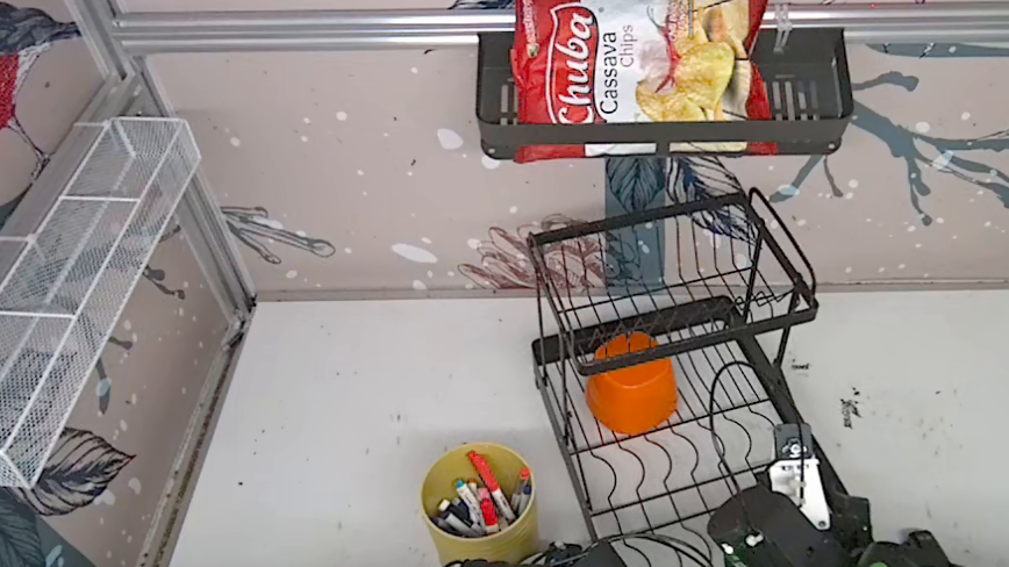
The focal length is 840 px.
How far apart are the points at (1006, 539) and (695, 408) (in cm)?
39.0
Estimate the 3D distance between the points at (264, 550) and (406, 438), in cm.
21.0
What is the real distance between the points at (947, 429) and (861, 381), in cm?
12.2
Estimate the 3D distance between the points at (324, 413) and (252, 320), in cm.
23.9
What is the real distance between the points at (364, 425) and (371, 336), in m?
0.164
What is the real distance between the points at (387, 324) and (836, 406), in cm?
63.3
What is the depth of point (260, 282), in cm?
126.7
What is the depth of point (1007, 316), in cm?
122.3
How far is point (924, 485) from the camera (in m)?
1.031
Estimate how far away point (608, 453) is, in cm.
104.1
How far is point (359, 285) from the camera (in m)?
1.271
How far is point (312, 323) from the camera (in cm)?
122.8
